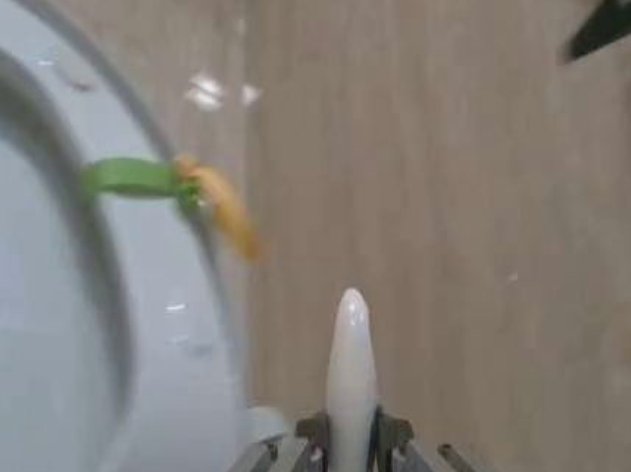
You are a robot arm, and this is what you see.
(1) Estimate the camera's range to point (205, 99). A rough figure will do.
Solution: 0.94 m
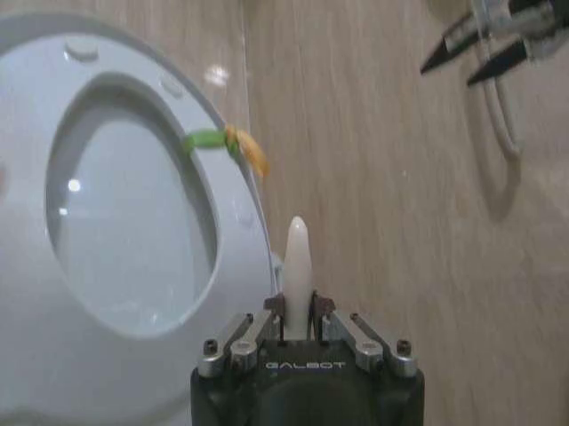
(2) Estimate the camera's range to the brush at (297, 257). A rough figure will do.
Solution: 0.21 m
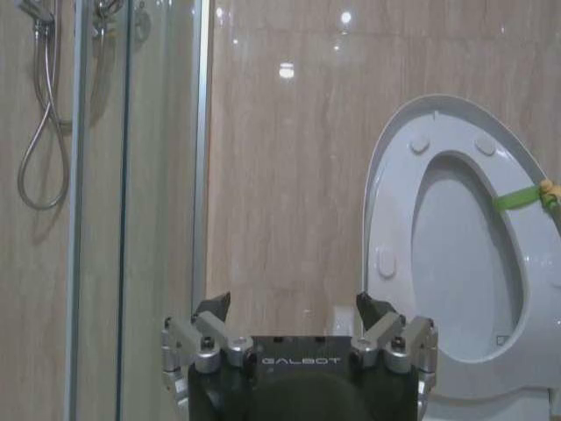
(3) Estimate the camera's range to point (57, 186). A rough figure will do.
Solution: 0.89 m
